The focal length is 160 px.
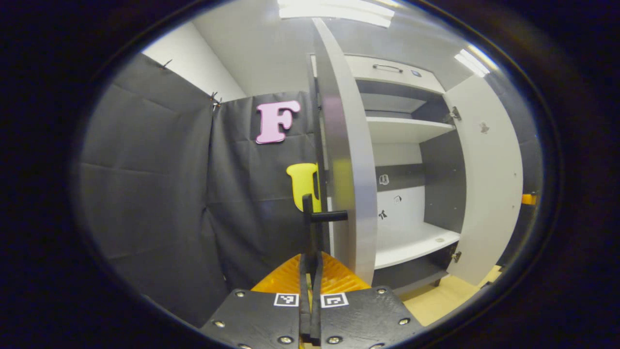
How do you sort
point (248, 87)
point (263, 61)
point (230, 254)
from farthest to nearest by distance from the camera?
point (248, 87) > point (263, 61) > point (230, 254)

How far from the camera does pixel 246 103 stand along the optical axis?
67.6cm

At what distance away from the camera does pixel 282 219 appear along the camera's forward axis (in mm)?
608

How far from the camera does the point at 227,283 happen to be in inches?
21.49

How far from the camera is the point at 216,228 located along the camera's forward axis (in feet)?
1.941

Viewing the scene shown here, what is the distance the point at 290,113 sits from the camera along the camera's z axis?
2.121 ft

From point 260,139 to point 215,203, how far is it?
0.394 metres

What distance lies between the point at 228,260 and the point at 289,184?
0.524 m

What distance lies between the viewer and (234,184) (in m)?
0.624

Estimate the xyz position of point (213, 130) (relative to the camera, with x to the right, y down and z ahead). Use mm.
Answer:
(-483, -264, 650)

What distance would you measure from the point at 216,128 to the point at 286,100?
38.4 centimetres

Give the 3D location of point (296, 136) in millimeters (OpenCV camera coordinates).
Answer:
(-52, -196, 648)

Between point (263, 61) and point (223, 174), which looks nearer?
point (223, 174)

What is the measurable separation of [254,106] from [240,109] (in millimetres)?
88

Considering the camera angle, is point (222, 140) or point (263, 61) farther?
point (263, 61)

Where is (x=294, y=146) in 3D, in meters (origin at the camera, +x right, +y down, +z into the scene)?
(-0.061, -0.143, 0.642)

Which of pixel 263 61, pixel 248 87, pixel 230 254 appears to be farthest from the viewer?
pixel 248 87

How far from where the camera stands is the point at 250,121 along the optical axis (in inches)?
25.91

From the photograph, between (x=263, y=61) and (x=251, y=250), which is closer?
(x=251, y=250)

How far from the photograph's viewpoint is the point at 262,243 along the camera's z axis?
23.33 inches

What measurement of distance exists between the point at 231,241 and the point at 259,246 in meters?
0.138

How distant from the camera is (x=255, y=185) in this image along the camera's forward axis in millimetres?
622

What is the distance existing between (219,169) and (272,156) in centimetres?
26.3
